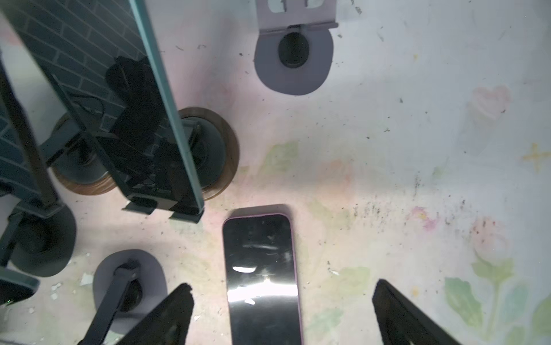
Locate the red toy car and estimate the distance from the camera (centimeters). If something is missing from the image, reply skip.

skip

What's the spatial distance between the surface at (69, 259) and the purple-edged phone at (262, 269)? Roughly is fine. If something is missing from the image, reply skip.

about 22 cm

